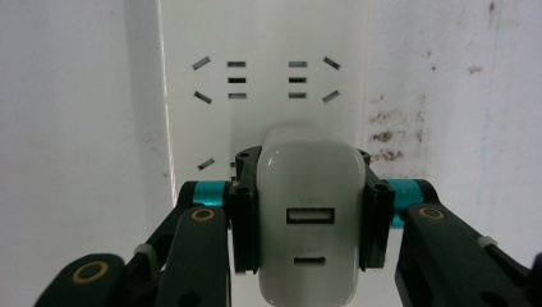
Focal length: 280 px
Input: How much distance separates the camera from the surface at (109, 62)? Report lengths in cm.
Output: ~13.7cm
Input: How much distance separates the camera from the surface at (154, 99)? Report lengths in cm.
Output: ~14.1cm
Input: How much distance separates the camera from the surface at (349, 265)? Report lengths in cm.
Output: ~8.3cm
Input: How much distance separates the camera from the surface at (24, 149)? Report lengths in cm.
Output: ~14.2cm
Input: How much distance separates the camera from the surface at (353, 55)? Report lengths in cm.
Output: ~11.5cm
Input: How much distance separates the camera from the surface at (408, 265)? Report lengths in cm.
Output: ~7.0cm
